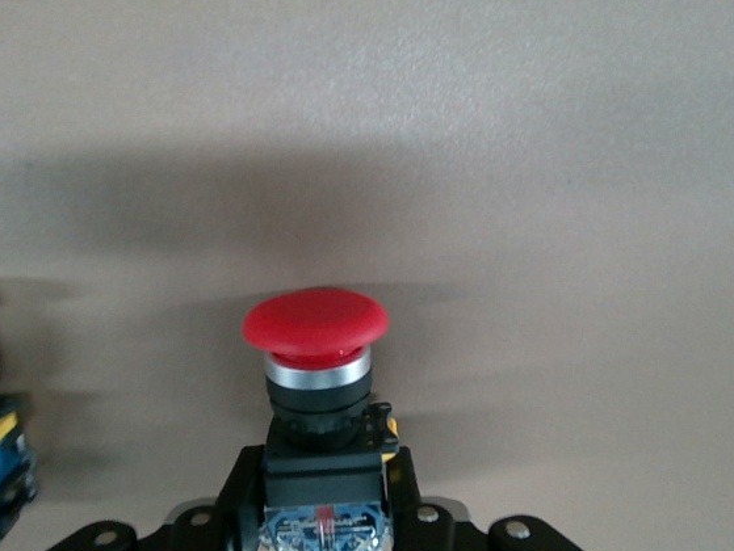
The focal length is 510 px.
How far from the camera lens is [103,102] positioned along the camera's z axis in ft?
0.44

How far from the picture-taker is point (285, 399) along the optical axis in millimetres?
131

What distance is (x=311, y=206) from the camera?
0.473 feet

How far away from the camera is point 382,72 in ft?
0.45

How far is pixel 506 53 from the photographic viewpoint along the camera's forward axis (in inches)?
5.45

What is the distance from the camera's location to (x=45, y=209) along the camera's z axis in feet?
0.45

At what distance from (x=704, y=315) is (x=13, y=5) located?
21.5 centimetres

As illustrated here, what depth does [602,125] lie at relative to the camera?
145 mm

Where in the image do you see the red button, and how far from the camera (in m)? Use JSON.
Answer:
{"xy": [317, 323], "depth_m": 0.130}

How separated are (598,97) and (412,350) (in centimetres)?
9.0

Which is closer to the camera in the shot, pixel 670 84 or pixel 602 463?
pixel 670 84

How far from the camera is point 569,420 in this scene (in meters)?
0.17

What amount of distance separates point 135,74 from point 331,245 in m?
0.07

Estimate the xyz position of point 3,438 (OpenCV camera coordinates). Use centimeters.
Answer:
(-10.8, 4.8, 14.6)

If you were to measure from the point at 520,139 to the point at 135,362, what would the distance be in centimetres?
13.0

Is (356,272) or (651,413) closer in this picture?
(356,272)

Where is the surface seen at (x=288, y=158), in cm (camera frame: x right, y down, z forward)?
(-2.2, -3.2, 14.0)
